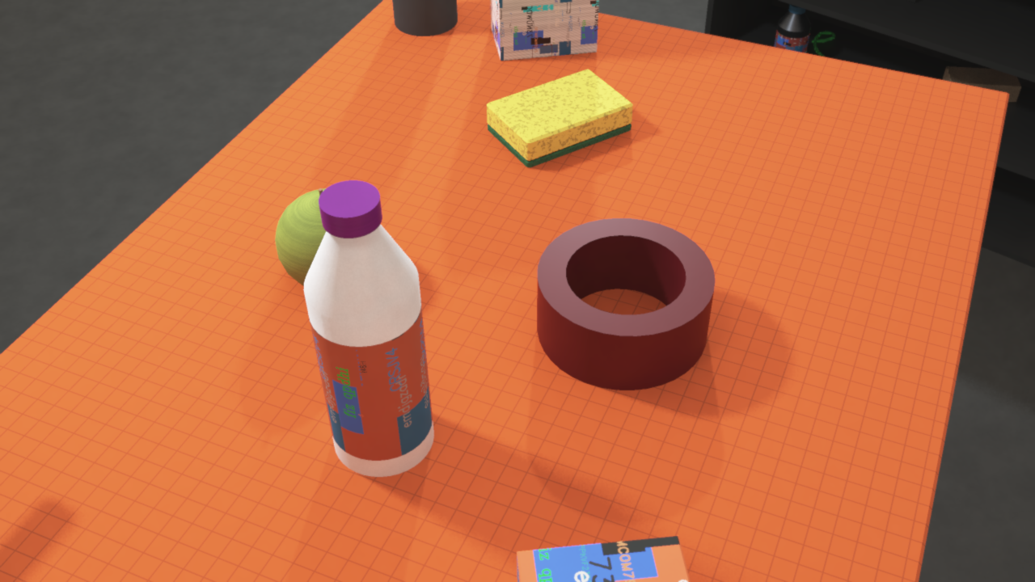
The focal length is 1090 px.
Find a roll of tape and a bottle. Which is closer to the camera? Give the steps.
Roll of tape: pixel (623, 338), depth ≈ 65.1 cm
Bottle: pixel (369, 336), depth ≈ 55.7 cm
Compare the depths: 55.7 < 65.1
Answer: bottle
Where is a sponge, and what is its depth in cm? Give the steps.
Location: (559, 117)
Edges: (498, 139), (622, 96)
Apparent size = √((622 − 498)² + (139 − 96)²) = 131 px
Actual size ≈ 10.7 cm
Depth = focal length × actual size ÷ apparent size = 1090 × 10.7 ÷ 131 = 89.0 cm
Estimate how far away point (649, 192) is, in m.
0.83
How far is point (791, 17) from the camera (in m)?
2.02
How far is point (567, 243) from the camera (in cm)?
71.3
